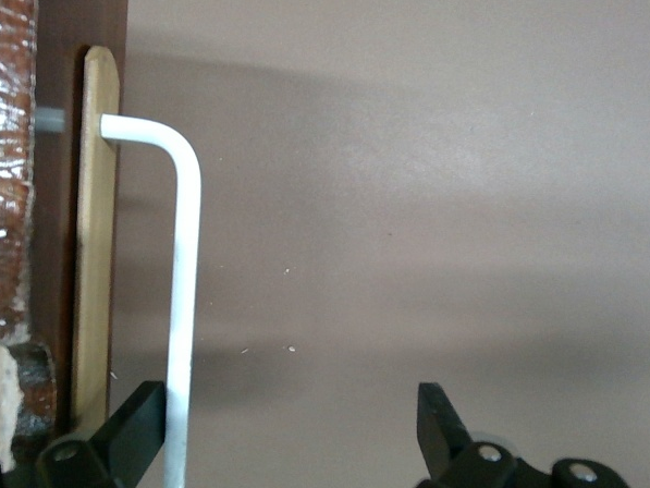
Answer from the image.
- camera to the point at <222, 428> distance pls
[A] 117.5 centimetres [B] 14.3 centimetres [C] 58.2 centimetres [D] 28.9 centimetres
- [D]
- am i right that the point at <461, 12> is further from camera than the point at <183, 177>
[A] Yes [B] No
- [A]
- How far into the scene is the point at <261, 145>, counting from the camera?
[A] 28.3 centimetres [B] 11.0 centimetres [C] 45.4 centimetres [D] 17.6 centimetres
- [A]
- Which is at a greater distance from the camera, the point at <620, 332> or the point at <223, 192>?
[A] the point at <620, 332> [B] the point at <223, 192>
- [A]
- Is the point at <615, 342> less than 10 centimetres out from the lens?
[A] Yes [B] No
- [B]
